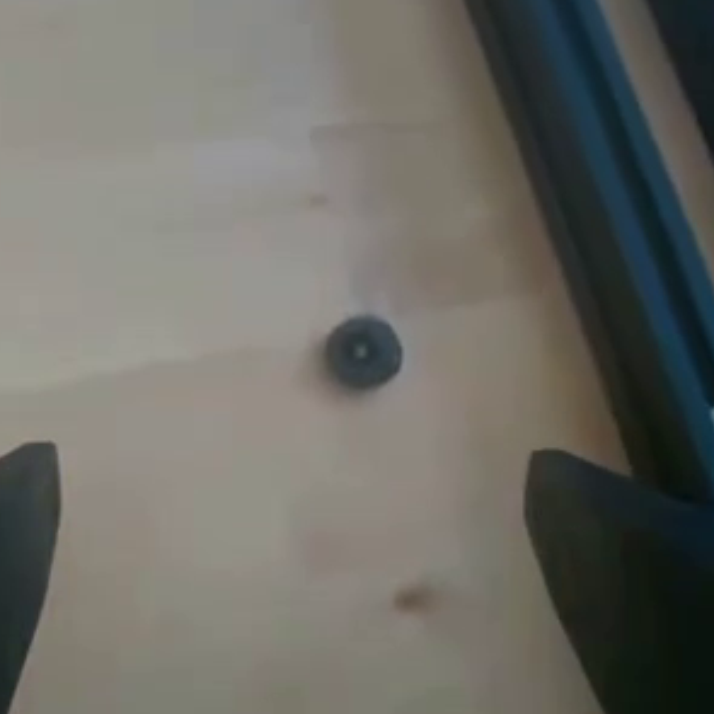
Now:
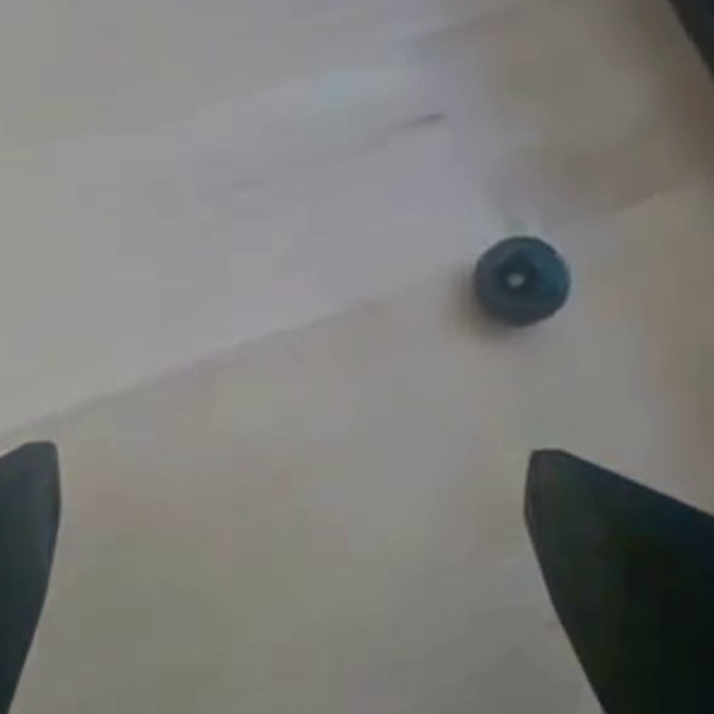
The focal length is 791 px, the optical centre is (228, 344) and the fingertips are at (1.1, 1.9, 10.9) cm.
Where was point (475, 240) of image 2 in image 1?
[332, 312]
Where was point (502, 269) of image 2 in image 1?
[350, 341]
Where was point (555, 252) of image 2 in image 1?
[394, 333]
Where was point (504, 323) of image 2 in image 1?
[347, 386]
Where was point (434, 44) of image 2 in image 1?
[326, 138]
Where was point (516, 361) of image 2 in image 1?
[352, 422]
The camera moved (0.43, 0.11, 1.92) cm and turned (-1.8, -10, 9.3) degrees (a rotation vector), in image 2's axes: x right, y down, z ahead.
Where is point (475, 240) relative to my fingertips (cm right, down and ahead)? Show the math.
In image 1: (332, 312)
Lens distortion: small
Corrected for the turn = (332, 312) rotated by (1.8, 10, -9.3) degrees = (468, 257)
Disparity in y = 257 - 240 = 17 px
Pixels from centre = 257 - 344 = -87 px
Depth = (focal length * move down - pixels from centre * move ahead) / disparity = (791 * 0.11 - (-87) * 1.92) / 17 = (87.01 - (-167.04)) / 17 = 254.05 / 17 = 14.9 cm
Right of the camera = (x - centre x) * depth / focal length = (475 - 228) * 14.9 / 791 = 4.7 cm
Down from the camera = (y - centre y) * depth / focal length = (240 - 344) * 14.9 / 791 = -2.0 cm
Offset = (right, down, depth) - fingertips = (4.7, -2.0, 14.9) - (1.1, 1.9, 10.9) = (3.6, -3.9, 4.0) cm
Would the fingertips close on that exact spot? no
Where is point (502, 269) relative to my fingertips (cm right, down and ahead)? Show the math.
In image 1: (350, 341)
Lens distortion: small
Corrected for the turn = (350, 341) rotated by (1.8, 10, -9.3) degrees = (492, 283)
Disparity in y = 283 - 269 = 14 px
Pixels from centre = 283 - 344 = -61 px
Depth = (focal length * move down - pixels from centre * move ahead) / disparity = (791 * 0.11 - (-61) * 1.92) / 14 = (87.01 - (-117.12)) / 14 = 204.13 / 14 = 14.6 cm
Right of the camera = (x - centre x) * depth / focal length = (502 - 228) * 14.6 / 791 = 5.1 cm
Down from the camera = (y - centre y) * depth / focal length = (269 - 344) * 14.6 / 791 = -1.4 cm
Offset = (right, down, depth) - fingertips = (5.1, -1.4, 14.6) - (1.1, 1.9, 10.9) = (4.0, -3.3, 3.7) cm
Would the fingertips close on that exact spot? no
